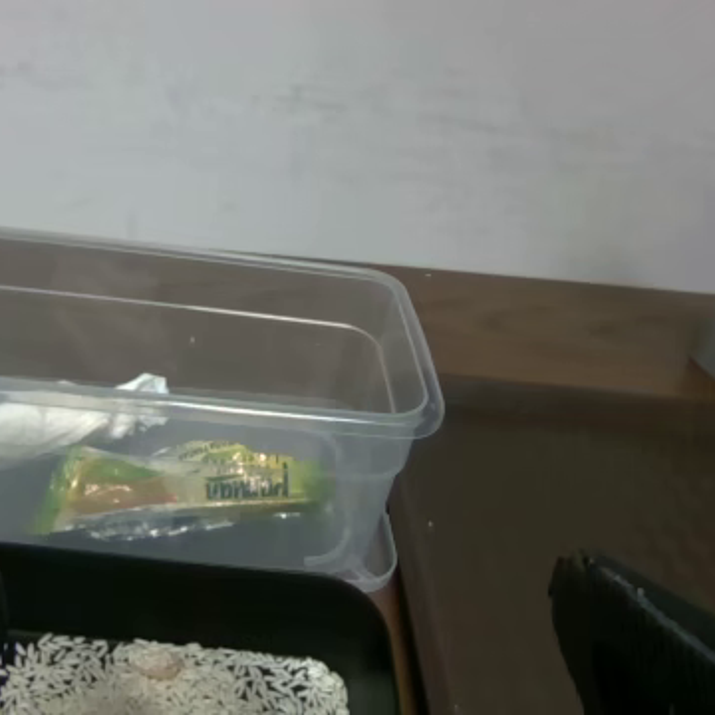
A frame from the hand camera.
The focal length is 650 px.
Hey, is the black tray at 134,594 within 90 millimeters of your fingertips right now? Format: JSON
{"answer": false}

